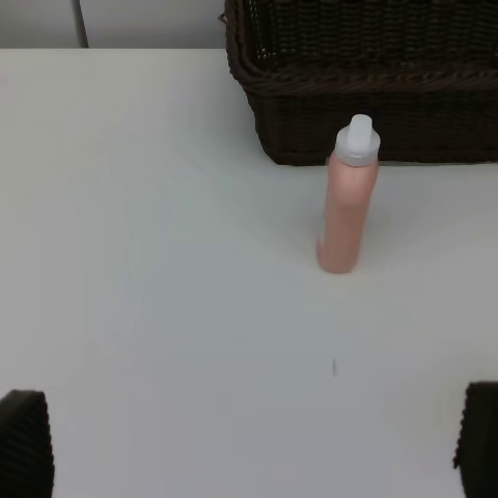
the pink bottle located at (349, 202) real width - 29 mm
depth reading for the pink bottle located at (349, 202) - 411 mm
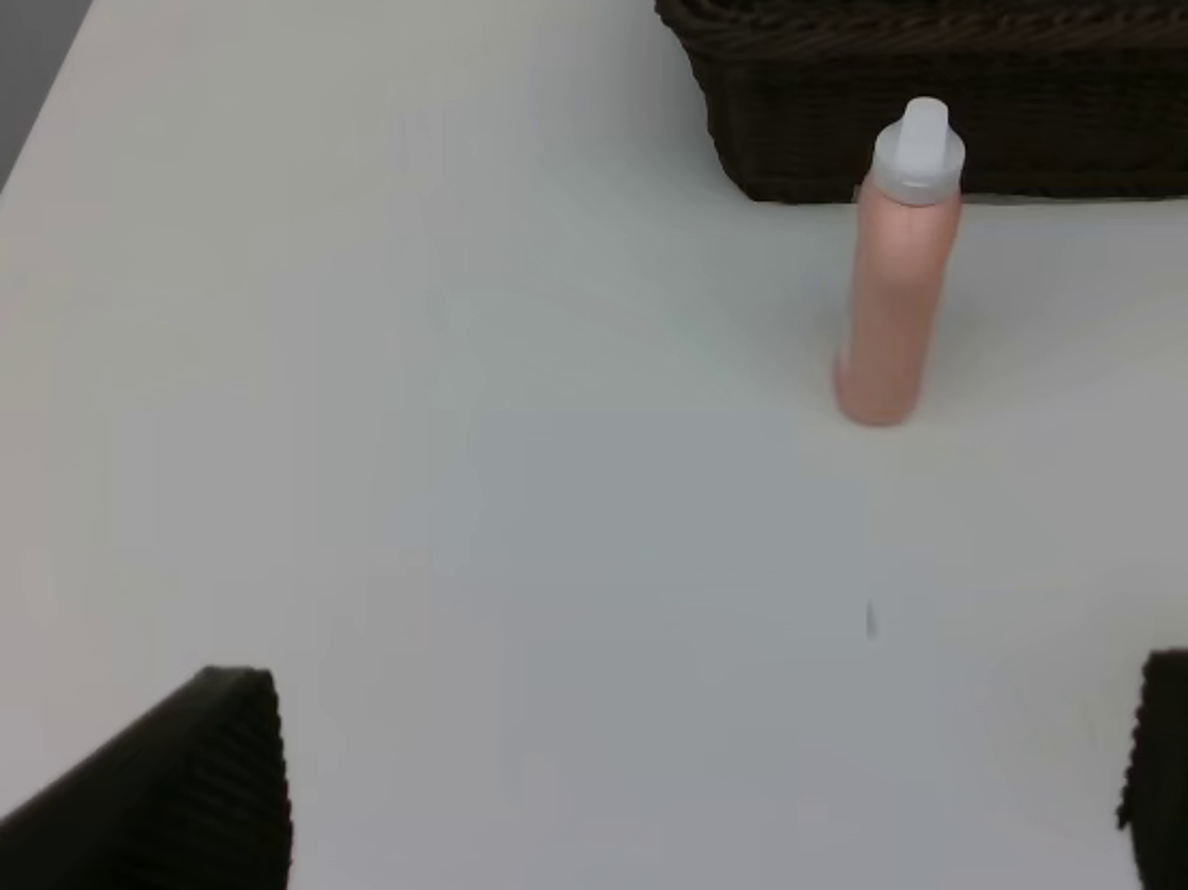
depth reading for the pink bottle located at (901, 271) - 408 mm
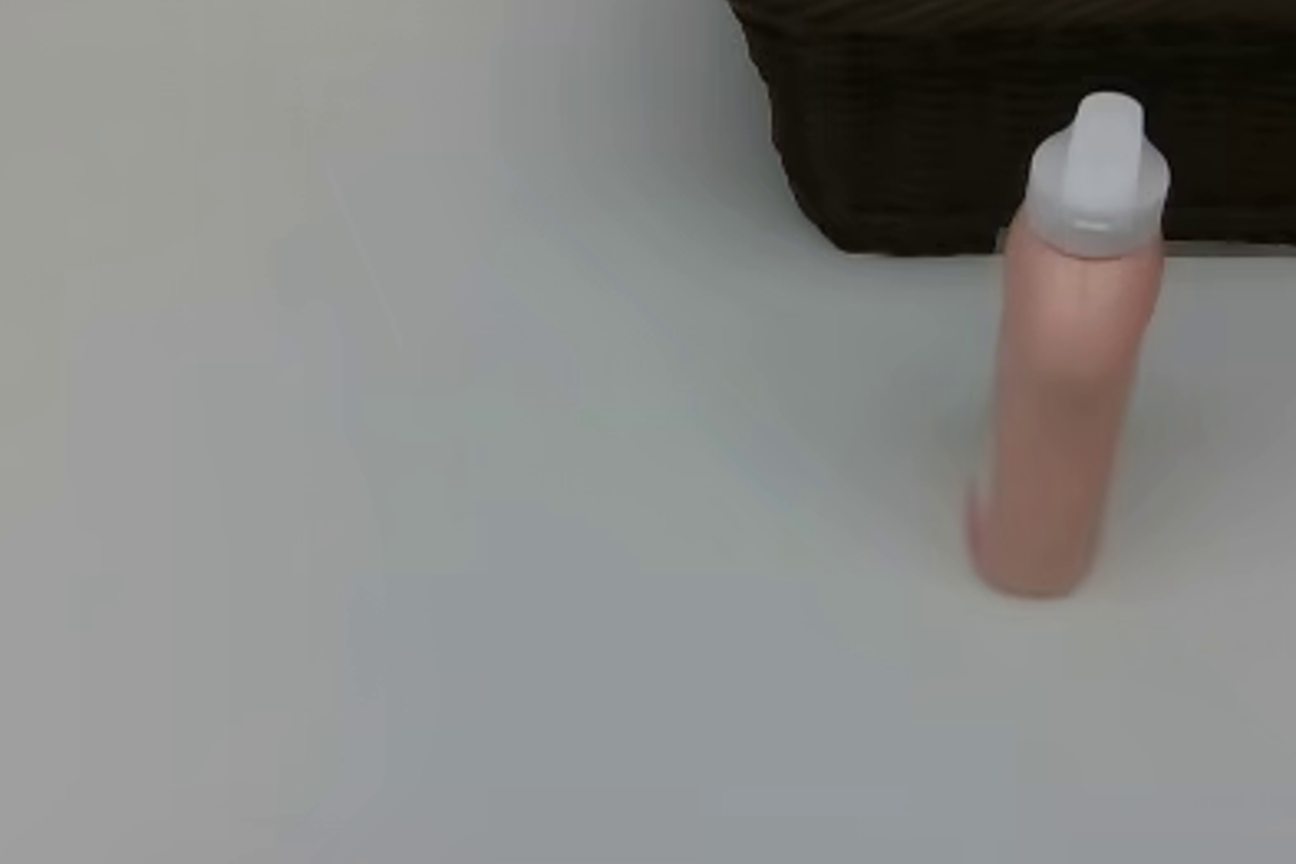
depth reading for the pink white-capped bottle located at (1070, 361) - 408 mm
